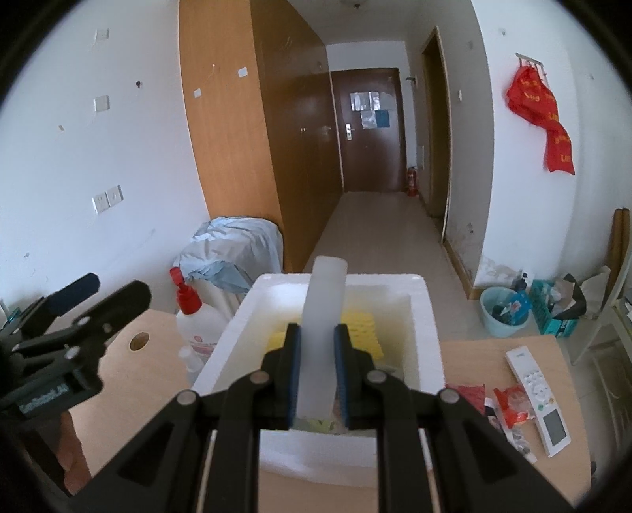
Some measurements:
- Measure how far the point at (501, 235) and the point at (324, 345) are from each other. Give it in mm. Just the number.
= 1468
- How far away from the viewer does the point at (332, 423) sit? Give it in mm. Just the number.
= 207
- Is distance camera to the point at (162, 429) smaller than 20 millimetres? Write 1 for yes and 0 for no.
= 0
